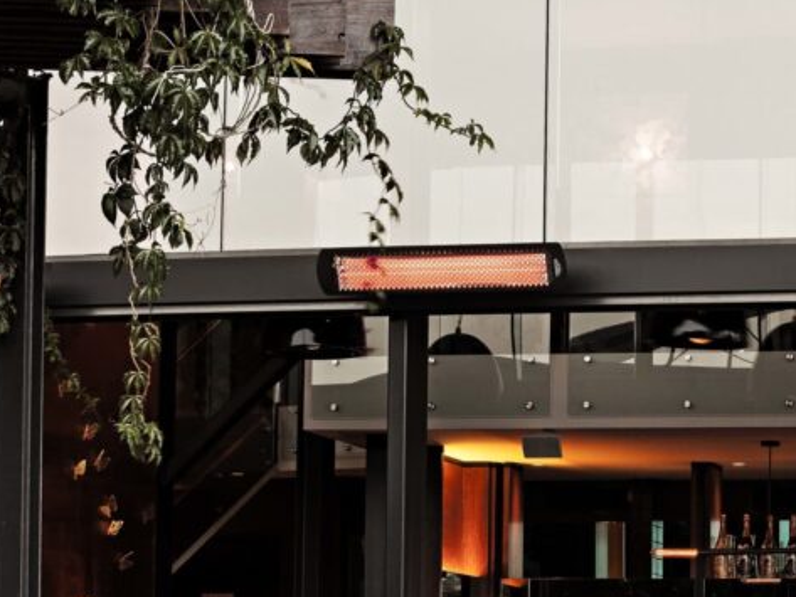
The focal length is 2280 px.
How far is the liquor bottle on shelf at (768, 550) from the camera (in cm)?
1385.2
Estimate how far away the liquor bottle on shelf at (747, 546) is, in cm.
1390.6
